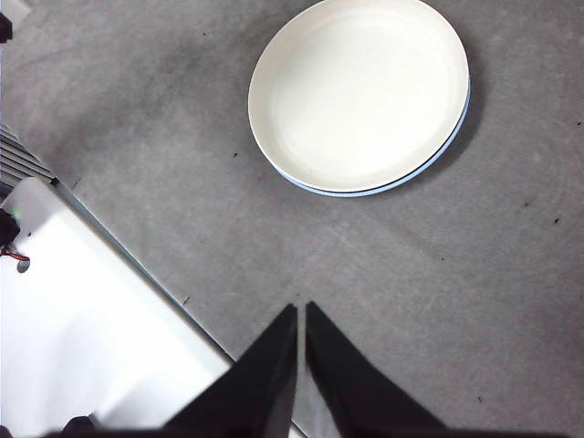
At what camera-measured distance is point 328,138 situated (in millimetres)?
400

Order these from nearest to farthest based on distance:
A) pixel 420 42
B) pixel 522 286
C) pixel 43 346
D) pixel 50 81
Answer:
pixel 522 286, pixel 420 42, pixel 43 346, pixel 50 81

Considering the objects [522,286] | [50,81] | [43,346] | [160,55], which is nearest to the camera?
[522,286]

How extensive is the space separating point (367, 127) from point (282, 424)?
333mm

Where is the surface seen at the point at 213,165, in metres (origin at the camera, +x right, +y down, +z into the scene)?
(-0.092, -0.056, 0.442)

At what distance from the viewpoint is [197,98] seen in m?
0.479

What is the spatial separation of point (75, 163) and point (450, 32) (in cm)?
44.2

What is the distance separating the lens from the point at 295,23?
1.412 feet

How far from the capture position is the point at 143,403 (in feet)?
1.233

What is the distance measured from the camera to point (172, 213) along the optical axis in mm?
438

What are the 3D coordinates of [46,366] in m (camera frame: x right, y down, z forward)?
(-0.259, 0.152, 0.423)

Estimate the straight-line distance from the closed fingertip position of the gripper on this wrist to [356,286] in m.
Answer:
0.237

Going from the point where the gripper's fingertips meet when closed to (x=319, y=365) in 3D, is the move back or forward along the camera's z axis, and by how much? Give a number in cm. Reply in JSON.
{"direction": "back", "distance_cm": 3.4}

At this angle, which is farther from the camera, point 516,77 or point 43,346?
point 43,346

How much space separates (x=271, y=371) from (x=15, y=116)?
2.136 feet

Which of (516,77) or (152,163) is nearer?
(516,77)

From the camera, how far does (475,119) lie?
0.367 meters

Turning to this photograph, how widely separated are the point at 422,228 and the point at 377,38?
0.663ft

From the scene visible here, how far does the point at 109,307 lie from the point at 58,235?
120 mm

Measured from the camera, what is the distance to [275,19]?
19.02 inches

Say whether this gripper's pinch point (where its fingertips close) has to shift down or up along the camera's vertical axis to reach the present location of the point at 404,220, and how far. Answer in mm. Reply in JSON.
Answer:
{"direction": "up", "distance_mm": 27}

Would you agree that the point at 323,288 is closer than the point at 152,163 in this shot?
Yes

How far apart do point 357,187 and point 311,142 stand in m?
0.077

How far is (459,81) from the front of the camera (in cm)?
35.7

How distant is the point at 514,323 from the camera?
1.010 feet

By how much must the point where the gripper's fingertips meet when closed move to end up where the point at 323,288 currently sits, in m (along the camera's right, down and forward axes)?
(0.020, 0.033, 0.239)

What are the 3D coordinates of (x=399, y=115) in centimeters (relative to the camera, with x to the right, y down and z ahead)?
(9.3, -9.5, 38.3)
